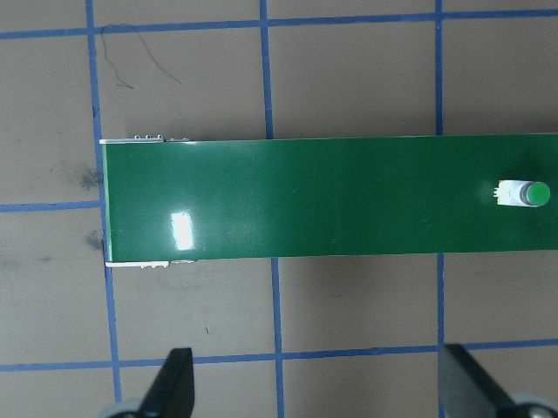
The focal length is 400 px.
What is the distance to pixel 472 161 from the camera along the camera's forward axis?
50.8 cm

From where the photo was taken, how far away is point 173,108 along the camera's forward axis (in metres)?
0.569

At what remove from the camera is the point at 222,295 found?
58.7 cm

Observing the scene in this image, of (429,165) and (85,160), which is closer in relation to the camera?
(429,165)

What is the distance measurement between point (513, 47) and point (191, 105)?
1.523 ft

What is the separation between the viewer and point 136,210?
508mm

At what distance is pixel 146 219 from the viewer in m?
0.509

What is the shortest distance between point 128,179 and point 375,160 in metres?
0.310

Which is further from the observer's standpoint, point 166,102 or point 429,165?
point 166,102

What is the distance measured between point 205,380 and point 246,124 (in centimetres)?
38.0

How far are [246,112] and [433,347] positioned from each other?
1.441ft

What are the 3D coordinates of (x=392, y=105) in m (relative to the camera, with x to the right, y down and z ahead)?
(0.154, -0.143, 0.572)

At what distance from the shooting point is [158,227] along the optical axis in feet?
1.673

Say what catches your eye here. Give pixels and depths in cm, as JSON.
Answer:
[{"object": "button", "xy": [521, 192], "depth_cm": 46.5}]

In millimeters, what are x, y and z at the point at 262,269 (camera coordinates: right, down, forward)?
(-31, 91, 585)

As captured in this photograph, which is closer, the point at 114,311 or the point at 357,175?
the point at 357,175

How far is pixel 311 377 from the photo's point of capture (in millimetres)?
597

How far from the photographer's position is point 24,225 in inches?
22.72
